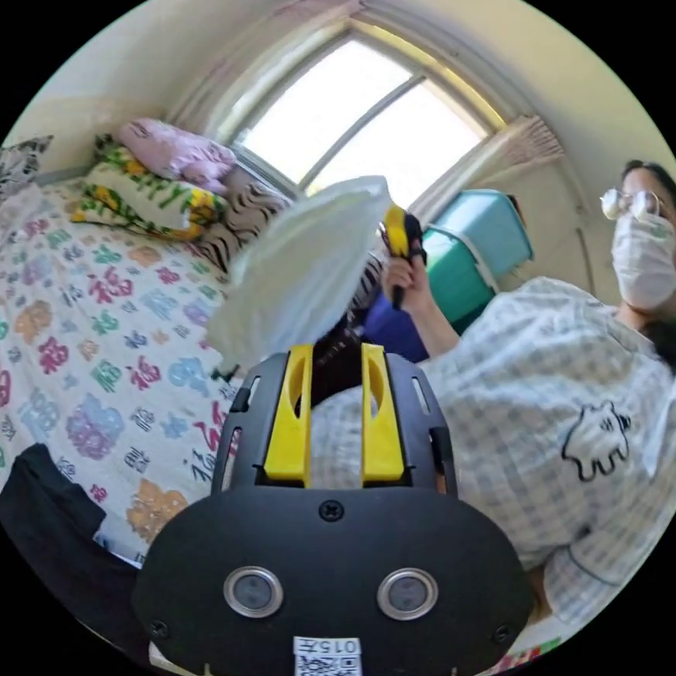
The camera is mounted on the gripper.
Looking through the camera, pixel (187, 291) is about 837 mm away.
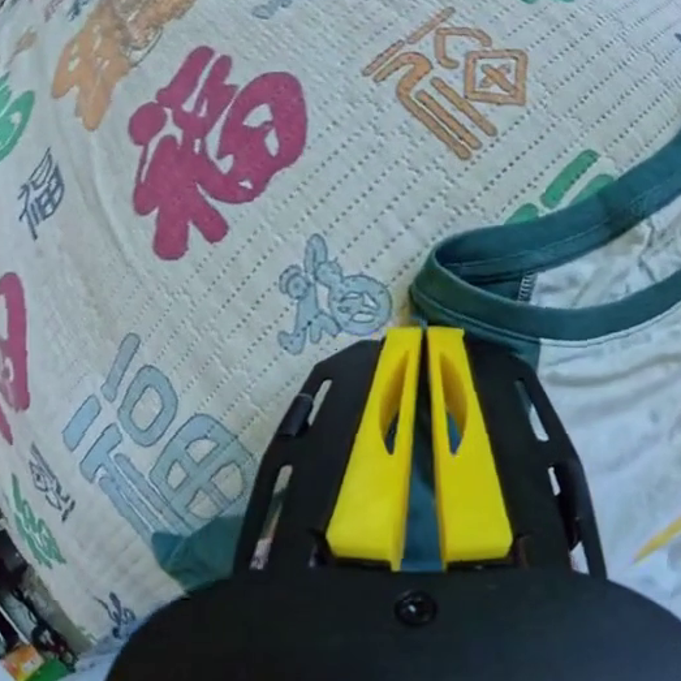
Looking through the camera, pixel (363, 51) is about 155 mm away.
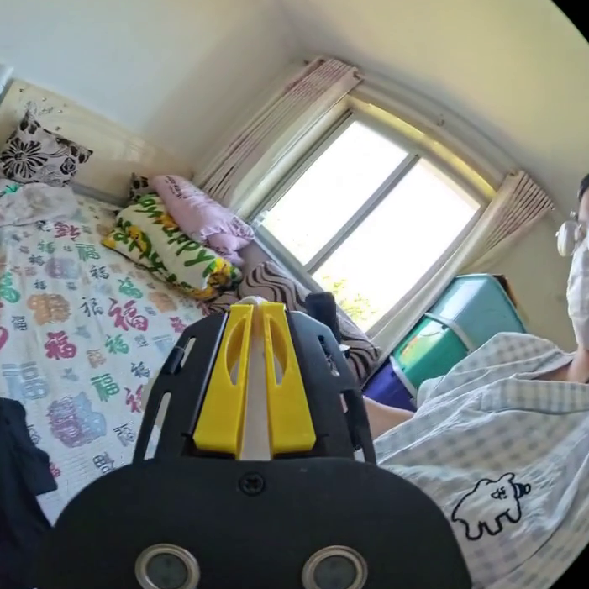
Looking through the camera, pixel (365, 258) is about 2024 mm away.
